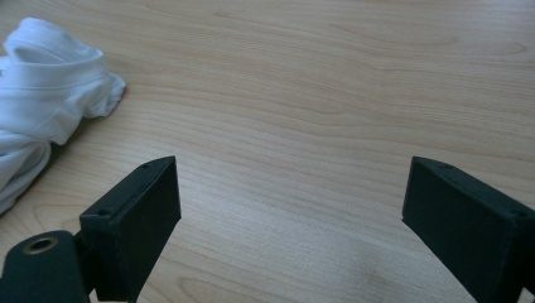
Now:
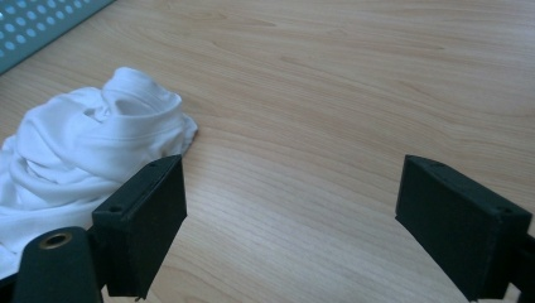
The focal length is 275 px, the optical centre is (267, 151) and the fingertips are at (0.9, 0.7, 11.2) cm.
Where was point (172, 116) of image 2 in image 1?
[90, 68]
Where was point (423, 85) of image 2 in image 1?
[351, 25]
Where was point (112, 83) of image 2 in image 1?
[16, 35]
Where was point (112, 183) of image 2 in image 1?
[20, 137]
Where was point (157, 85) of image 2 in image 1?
[72, 38]
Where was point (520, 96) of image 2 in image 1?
[440, 27]
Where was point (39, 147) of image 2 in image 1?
out of view
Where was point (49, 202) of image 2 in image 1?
out of view
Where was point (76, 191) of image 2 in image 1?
out of view
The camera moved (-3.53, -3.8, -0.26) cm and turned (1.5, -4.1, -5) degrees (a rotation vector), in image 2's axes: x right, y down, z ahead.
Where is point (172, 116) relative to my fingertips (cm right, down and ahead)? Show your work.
Match in image 1: (90, 68)
Lens distortion: small
Corrected for the turn = (90, 68) rotated by (-1.5, 4.1, 5) degrees = (125, 65)
Shift in y = 65 - 116 = -51 px
Pixels from centre = 65 - 151 = -86 px
Depth = (focal length × move down - pixels from centre × move ahead) / shift = (275 × (-3.8) - (-86) × (-0.26)) / (-51) = (-1045 - 22.36) / (-51) = -1067.36 / (-51) = 20.9 cm
Right of the camera = (x - centre x) × depth / focal length = (172 - 267) × 20.9 / 275 = -7.2 cm
Down from the camera = (y - centre y) × depth / focal length = (116 - 151) × 20.9 / 275 = -2.7 cm
From the fingertips = (right, down, depth) - fingertips = (-7.2, -2.7, 20.9) - (0.9, 0.7, 11.2) = (-8.1, -3.4, 9.7) cm
Would the fingertips close on that exact spot? no
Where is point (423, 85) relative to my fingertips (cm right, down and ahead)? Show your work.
Match in image 1: (351, 25)
Lens distortion: small
Corrected for the turn = (351, 25) rotated by (-1.5, 4.1, 5) degrees = (383, 39)
Shift in y = 39 - 85 = -46 px
Pixels from centre = 39 - 151 = -112 px
Depth = (focal length × move down - pixels from centre × move ahead) / shift = (275 × (-3.8) - (-112) × (-0.26)) / (-46) = (-1045 - 29.12) / (-46) = -1074.12 / (-46) = 23.4 cm
Right of the camera ≈ 13.5 cm
Down from the camera ≈ -5.6 cm
From the fingertips = (right, down, depth) - fingertips = (13.5, -5.6, 23.4) - (0.9, 0.7, 11.2) = (12.6, -6.3, 12.2) cm
Would the fingertips close on that exact spot? no
